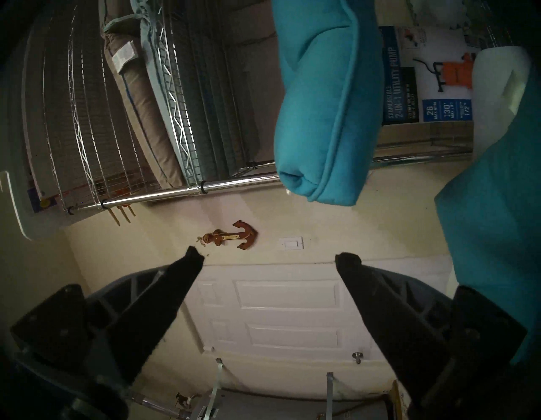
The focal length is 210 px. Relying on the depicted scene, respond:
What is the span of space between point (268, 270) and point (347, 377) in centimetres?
100.2

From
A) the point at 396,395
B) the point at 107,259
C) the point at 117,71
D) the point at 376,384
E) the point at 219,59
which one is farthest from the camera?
the point at 107,259

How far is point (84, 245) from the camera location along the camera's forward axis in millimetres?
1496

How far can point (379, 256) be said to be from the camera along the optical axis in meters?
0.953

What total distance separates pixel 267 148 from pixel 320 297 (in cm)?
86.7

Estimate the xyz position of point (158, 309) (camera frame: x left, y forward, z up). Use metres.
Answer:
(0.043, 0.074, -0.039)

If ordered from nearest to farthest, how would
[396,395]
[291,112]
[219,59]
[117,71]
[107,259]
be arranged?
[291,112] < [117,71] < [219,59] < [396,395] < [107,259]

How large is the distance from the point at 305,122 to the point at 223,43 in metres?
0.833

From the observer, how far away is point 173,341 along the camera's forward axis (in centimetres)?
155.7

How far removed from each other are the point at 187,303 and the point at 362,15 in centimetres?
166.3

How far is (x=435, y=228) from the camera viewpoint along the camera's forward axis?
0.853 metres

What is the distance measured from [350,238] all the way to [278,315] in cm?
68.3

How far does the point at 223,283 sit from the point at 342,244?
2.505ft

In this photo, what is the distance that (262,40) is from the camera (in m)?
0.836

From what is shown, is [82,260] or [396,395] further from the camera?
[82,260]

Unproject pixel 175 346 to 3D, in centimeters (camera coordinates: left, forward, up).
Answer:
(79.6, 157.3, -117.0)

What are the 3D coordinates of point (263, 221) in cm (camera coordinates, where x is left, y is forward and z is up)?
(2.8, 103.2, -6.5)

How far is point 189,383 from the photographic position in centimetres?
172.9

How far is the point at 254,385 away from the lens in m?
1.487

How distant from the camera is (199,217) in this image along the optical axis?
3.664 feet

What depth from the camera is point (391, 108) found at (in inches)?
14.82

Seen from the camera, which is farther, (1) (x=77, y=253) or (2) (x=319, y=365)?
(1) (x=77, y=253)

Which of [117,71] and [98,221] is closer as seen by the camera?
[117,71]
